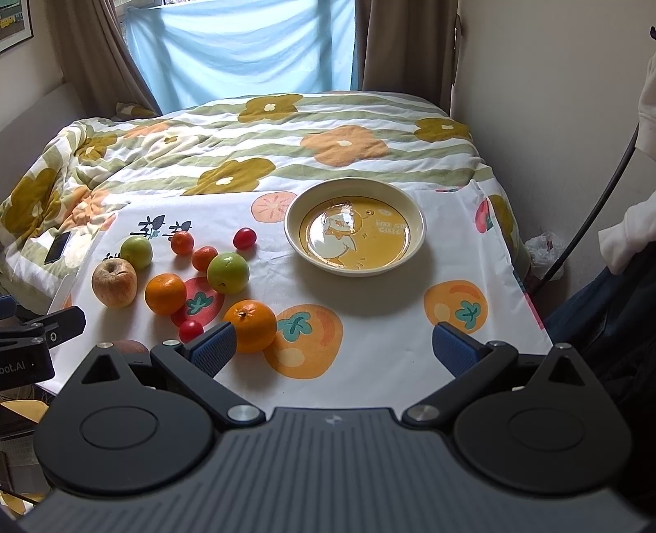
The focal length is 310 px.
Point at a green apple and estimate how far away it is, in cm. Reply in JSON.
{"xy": [228, 274], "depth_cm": 35.6}
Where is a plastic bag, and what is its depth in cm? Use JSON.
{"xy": [545, 249], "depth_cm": 76.6}
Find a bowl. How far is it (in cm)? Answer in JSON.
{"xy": [349, 226], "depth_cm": 45.7}
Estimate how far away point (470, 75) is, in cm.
114.1
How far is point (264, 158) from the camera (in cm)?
92.7
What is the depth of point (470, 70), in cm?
113.1
